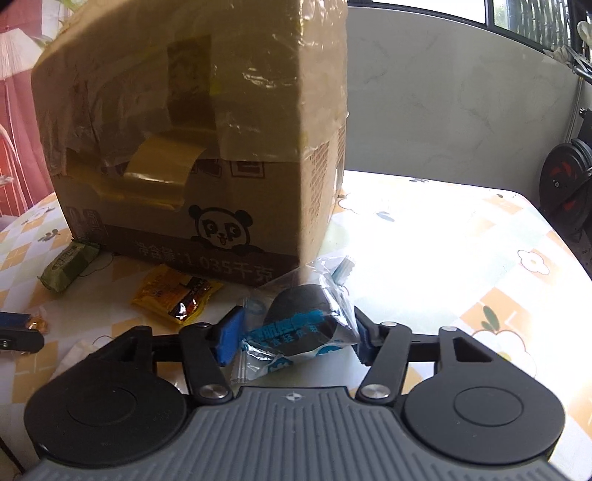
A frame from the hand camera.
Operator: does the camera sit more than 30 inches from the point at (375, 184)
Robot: No
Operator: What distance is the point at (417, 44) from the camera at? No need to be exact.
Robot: Roughly 38 inches
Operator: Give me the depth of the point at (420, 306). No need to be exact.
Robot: Roughly 7 inches
